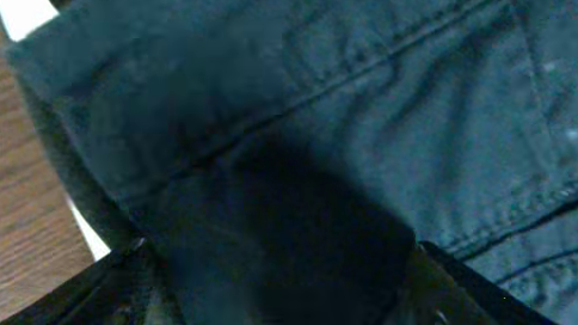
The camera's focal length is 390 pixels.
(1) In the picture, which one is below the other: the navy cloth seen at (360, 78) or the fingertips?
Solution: the fingertips
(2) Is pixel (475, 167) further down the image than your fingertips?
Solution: no
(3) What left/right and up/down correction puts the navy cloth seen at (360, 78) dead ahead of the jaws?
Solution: 0.7 inches right, 1.7 inches up
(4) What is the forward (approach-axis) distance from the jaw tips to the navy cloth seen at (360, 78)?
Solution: 0.4 inches
